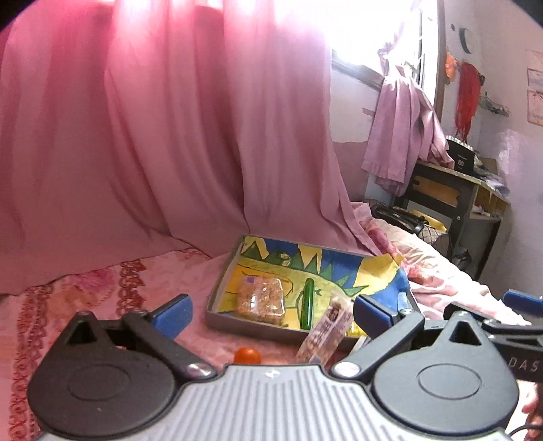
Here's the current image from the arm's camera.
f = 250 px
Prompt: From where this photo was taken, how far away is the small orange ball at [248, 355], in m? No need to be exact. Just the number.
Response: 0.28

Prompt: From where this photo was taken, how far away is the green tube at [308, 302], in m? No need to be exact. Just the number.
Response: 0.41

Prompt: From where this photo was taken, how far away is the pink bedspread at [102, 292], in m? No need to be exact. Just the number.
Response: 0.33

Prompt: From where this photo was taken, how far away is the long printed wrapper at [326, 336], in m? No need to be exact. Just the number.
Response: 0.29

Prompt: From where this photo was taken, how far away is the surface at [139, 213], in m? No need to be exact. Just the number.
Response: 0.51

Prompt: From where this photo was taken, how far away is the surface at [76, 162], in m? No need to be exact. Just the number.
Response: 0.39

